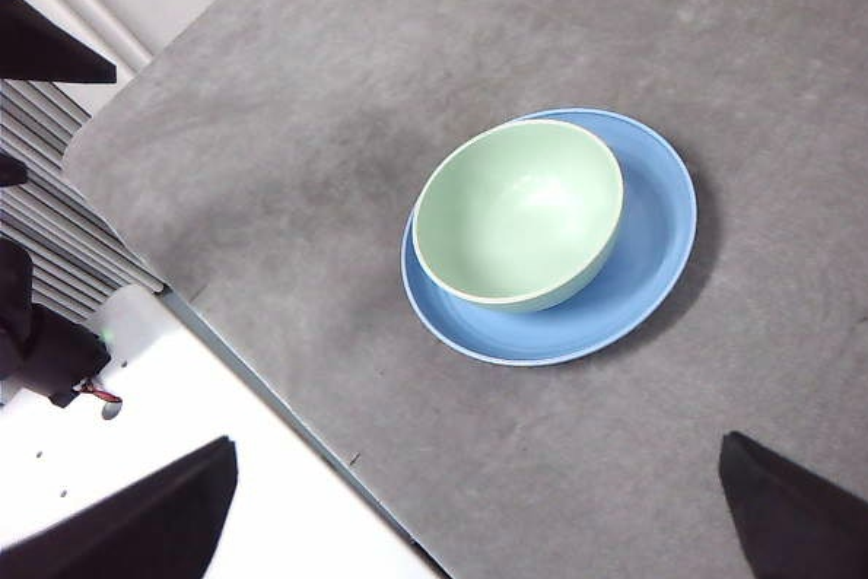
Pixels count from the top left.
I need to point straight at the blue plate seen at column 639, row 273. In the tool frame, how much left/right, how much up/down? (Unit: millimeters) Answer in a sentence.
Aligning the claw with the blue plate seen at column 639, row 273 in the tool frame takes 101 mm right and 64 mm down.
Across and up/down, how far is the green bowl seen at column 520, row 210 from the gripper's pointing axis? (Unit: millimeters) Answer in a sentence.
The alignment correction needed for the green bowl seen at column 520, row 210 in the gripper frame is 29 mm right and 38 mm down.
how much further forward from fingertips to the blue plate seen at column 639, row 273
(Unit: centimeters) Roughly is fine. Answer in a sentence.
The along-axis distance from the fingertips to the blue plate seen at column 639, row 273 works out to 29 cm.
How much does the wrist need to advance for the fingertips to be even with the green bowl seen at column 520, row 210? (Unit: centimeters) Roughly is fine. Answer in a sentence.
To be level with the green bowl seen at column 520, row 210, the gripper must still advance 35 cm.
